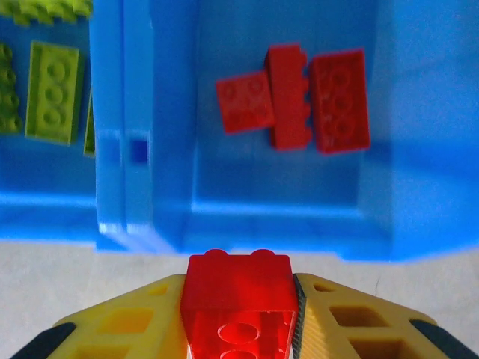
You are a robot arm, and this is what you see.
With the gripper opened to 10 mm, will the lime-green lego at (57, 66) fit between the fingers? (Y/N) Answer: N
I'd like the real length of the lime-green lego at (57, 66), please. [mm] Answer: 65 mm
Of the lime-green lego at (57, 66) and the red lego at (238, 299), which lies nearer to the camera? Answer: The red lego
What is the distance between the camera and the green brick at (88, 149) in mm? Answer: 199 mm
